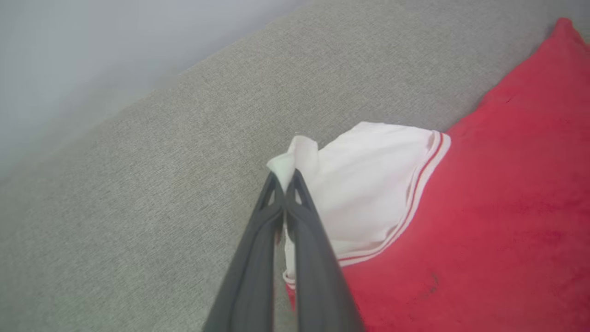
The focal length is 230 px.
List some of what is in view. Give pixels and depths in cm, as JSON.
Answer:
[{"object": "garment", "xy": [484, 208], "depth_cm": 18.8}, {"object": "pale wall", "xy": [69, 55], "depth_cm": 29.8}]

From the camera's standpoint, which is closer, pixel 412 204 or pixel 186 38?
pixel 412 204

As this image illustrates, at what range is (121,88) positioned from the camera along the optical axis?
0.38 meters

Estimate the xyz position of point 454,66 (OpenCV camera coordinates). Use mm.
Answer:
(173, -99, 239)

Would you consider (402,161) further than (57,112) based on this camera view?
No

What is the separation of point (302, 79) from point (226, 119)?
0.09m

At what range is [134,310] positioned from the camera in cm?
15.9

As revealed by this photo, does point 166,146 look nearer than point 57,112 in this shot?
Yes

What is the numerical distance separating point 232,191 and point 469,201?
0.673ft

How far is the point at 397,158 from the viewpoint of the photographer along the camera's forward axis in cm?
19.5

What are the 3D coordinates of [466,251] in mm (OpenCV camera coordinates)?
(142, 78, 182)

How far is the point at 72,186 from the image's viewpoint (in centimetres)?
19.8

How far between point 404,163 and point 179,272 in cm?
20.1

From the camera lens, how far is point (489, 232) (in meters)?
0.18

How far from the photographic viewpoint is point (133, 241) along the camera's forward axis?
0.18m

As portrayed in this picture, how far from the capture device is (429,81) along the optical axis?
0.23 meters

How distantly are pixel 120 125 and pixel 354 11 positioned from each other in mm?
298

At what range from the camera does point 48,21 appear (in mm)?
254
